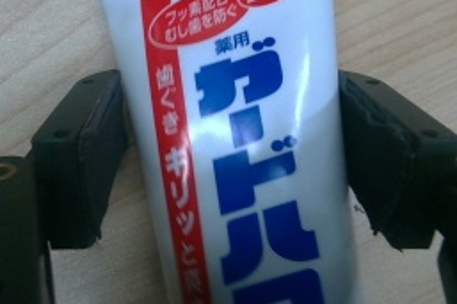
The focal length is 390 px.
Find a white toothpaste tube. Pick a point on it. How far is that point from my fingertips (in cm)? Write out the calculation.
Where the fingertips would meet: pixel (231, 112), depth ~ 11.2 cm
White toothpaste tube: pixel (246, 139), depth ~ 8.1 cm
Forward = object depth - fingertip depth = 8.1 - 11.2 = -3.1 cm
Right of the fingertips ~ 0.0 cm
Down from the fingertips ~ 0.5 cm
Total distance = sqrt(forward**2 + right**2 + down**2) = sqrt((-3.1)**2 + 0.0**2 + 0.5**2) = 3.1 cm
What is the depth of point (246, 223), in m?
0.08
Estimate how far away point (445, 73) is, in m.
0.12
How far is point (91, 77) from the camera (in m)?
0.10
